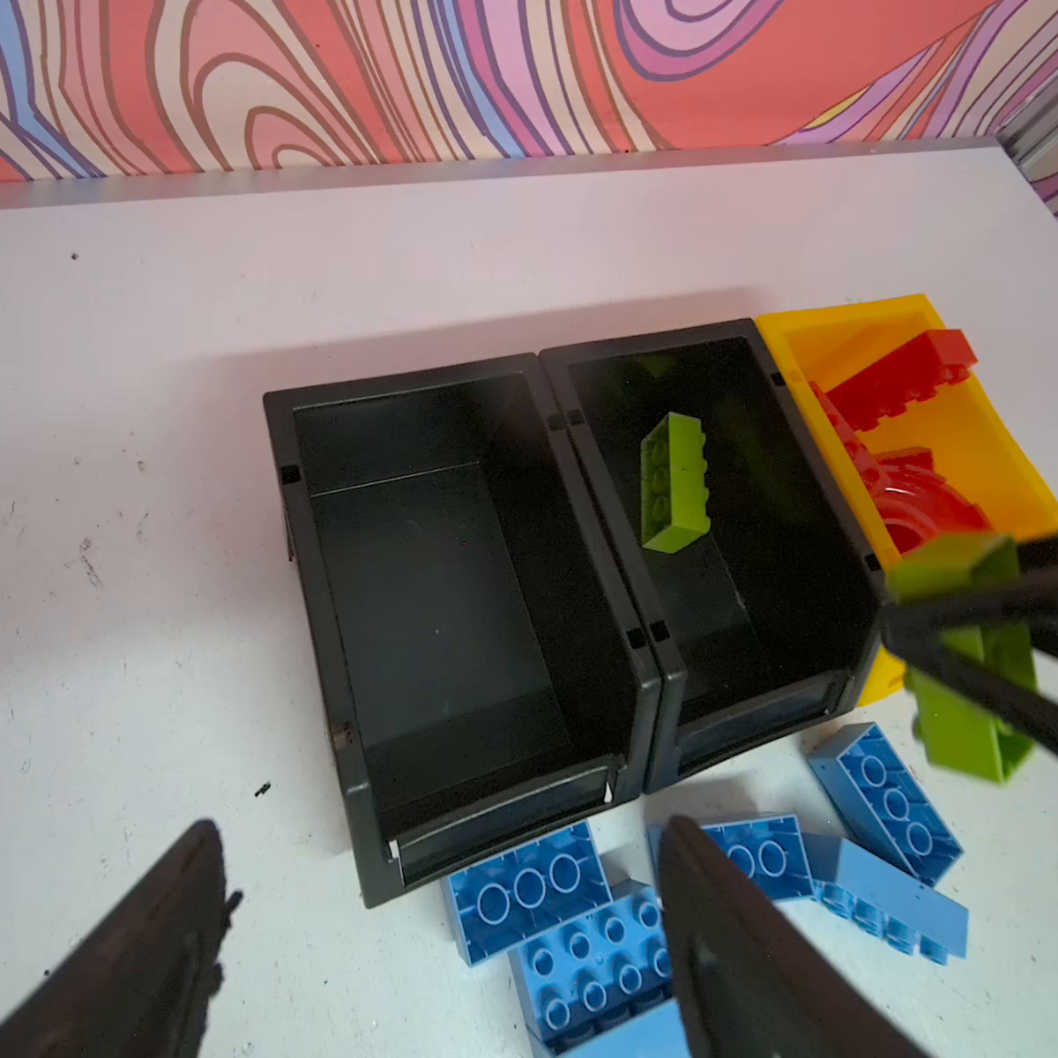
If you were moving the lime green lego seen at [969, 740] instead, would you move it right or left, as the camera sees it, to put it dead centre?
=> left
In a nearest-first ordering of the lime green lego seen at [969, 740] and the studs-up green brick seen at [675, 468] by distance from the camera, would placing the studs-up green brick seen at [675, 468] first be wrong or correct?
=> wrong
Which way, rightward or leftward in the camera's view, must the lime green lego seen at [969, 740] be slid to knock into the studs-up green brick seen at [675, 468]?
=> leftward
